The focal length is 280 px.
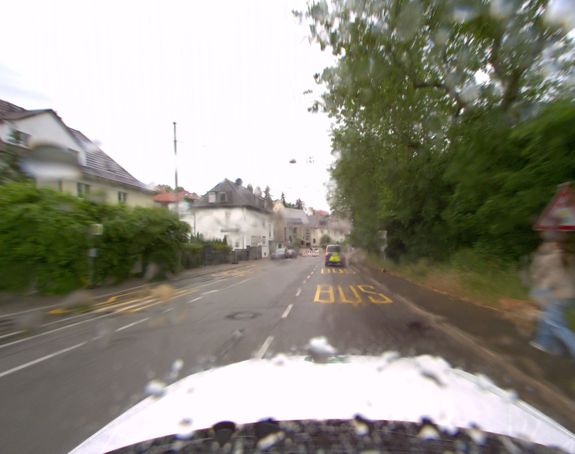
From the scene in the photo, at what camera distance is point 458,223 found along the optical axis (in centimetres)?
915

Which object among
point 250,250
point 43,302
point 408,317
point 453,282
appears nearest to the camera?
point 408,317

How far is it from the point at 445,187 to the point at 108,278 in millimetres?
15491

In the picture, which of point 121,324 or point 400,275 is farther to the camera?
point 400,275

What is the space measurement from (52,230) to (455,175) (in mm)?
13115

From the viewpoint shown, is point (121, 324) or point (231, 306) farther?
point (231, 306)

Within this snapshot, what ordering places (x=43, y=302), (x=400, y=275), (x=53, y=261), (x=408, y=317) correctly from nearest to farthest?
(x=408, y=317) → (x=43, y=302) → (x=53, y=261) → (x=400, y=275)

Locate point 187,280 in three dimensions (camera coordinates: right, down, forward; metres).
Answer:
(-5.11, 2.82, 15.20)

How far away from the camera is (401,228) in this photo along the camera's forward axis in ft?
55.7

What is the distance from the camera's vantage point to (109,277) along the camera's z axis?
13427 millimetres

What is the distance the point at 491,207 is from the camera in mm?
6740

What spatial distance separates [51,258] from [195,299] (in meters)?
5.72

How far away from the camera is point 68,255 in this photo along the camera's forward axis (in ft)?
36.5

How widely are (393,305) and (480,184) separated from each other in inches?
165

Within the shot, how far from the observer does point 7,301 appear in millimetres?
9420

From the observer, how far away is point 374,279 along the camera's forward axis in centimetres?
1253

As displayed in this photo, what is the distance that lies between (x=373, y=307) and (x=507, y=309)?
3.36m

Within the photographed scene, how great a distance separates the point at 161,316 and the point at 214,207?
3509cm

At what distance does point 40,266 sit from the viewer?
1082 cm

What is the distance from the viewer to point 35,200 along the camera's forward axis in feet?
37.2

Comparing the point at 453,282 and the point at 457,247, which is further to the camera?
the point at 457,247

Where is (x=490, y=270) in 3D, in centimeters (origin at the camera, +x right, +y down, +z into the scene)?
(502, 103, 623)

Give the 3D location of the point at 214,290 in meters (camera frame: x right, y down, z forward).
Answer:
(-2.69, 2.42, 10.95)
